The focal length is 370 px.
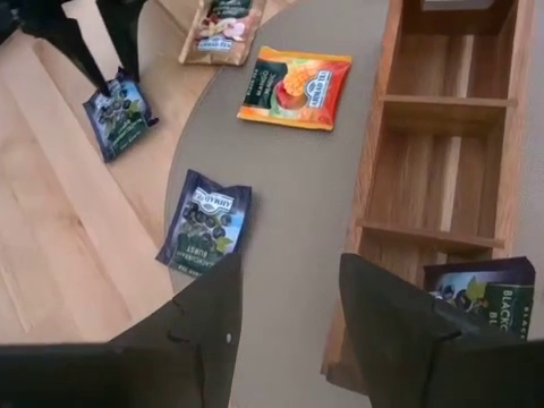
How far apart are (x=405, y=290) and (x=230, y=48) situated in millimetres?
292

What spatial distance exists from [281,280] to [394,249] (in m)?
0.077

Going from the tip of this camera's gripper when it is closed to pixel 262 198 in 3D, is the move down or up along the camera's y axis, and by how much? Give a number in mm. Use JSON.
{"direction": "up", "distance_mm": 23}

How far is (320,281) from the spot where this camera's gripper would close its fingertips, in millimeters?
142

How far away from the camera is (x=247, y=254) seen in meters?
0.265

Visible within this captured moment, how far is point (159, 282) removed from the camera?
278 mm

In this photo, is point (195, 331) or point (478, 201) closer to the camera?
point (195, 331)

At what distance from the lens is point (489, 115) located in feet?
0.682

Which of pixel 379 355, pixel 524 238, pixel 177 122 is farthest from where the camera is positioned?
pixel 177 122

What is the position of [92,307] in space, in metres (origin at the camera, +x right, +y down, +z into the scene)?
(-0.144, 0.083, 0.288)

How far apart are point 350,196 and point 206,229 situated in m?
0.106

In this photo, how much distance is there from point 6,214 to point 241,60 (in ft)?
0.878

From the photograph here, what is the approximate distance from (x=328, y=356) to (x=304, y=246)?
8.5 centimetres

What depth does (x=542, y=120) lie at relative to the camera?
0.778 ft

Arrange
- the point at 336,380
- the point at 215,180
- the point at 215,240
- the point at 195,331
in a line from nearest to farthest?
the point at 195,331, the point at 336,380, the point at 215,240, the point at 215,180

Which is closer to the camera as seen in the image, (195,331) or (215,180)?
(195,331)

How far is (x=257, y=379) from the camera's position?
0.783ft

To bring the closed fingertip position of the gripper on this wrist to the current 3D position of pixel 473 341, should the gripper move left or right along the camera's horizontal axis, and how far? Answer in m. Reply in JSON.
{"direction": "right", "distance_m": 0.025}

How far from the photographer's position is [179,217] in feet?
0.921

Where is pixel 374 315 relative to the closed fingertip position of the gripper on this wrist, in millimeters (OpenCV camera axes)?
(16, 6, -27)

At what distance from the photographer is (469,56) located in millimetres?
252

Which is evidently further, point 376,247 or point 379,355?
point 376,247

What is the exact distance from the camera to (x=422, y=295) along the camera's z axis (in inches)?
3.07

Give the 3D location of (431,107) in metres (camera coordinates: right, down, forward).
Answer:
(0.091, -0.056, 0.214)

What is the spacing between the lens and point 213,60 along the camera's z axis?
1.056 ft

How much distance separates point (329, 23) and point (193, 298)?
0.290 m

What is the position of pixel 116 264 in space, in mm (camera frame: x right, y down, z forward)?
(-127, 49, 293)
